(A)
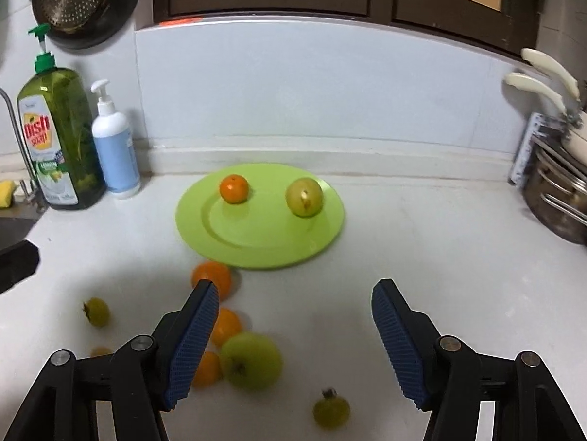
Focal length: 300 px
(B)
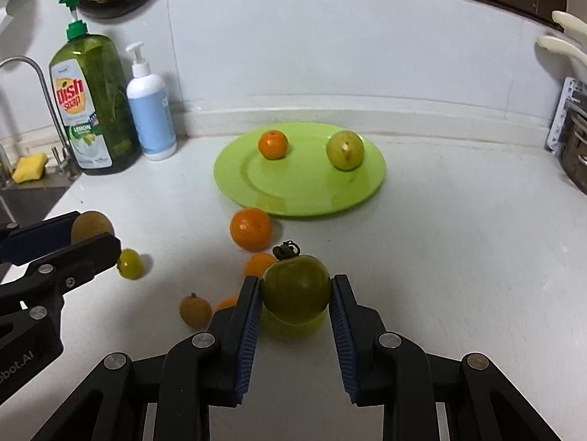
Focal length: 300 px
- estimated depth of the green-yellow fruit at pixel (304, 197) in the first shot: 37.2 centimetres.
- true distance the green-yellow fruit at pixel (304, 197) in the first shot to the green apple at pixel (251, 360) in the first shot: 21.8 centimetres.
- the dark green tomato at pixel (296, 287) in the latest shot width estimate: 2.7 centimetres.
